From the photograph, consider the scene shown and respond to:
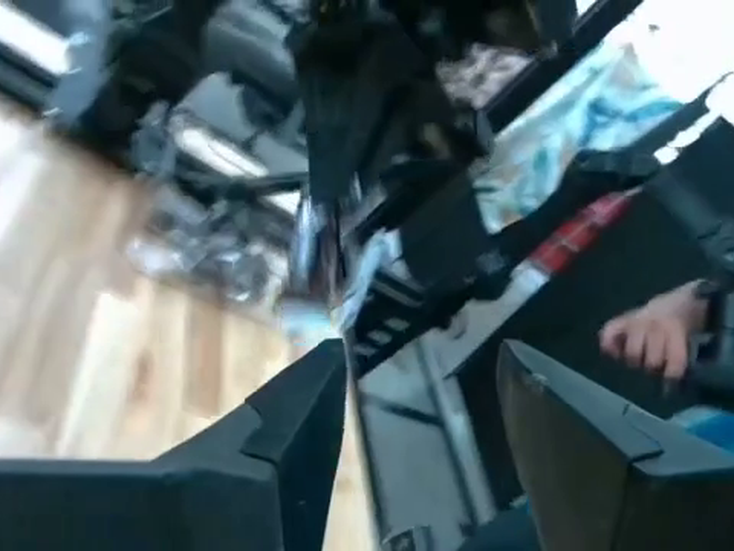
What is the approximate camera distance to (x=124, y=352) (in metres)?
0.447

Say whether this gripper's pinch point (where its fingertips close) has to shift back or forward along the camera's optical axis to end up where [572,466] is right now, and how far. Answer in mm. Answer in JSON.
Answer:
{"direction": "back", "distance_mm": 37}

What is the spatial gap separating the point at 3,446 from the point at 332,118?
0.317 meters

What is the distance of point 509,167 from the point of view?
2689mm

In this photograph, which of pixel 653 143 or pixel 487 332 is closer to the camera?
pixel 653 143

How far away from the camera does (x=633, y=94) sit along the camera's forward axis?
2314mm

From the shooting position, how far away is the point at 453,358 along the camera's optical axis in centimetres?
279.4

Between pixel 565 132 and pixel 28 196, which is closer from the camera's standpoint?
pixel 28 196

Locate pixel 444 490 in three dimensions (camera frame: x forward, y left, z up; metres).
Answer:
(2.119, -0.335, -0.930)

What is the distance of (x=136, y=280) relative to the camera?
508 millimetres

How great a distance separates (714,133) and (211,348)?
81.71 inches

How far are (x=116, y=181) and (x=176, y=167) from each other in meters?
0.082

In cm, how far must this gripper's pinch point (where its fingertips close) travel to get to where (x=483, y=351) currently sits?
255.8

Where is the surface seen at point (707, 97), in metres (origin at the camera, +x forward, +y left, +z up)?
(1.933, -1.367, 0.715)

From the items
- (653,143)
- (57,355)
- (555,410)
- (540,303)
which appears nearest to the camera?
(555,410)

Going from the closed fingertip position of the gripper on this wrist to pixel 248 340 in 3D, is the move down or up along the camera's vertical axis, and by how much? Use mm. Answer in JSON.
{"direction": "down", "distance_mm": 54}

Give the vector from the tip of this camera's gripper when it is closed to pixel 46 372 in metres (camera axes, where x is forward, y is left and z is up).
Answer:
(0.279, 0.262, -0.055)

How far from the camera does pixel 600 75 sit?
2.444 metres

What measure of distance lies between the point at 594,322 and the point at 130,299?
78.74 inches

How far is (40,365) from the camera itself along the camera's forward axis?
0.388m

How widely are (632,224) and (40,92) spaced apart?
2.132 metres

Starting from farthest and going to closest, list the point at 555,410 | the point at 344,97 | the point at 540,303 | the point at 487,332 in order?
the point at 487,332 → the point at 540,303 → the point at 344,97 → the point at 555,410

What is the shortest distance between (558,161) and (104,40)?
2.322 metres

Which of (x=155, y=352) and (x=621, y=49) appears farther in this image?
(x=621, y=49)

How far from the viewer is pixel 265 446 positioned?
0.062m

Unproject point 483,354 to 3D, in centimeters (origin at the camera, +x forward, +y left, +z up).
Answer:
(256.4, -61.1, -41.1)

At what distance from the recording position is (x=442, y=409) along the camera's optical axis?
254.2cm
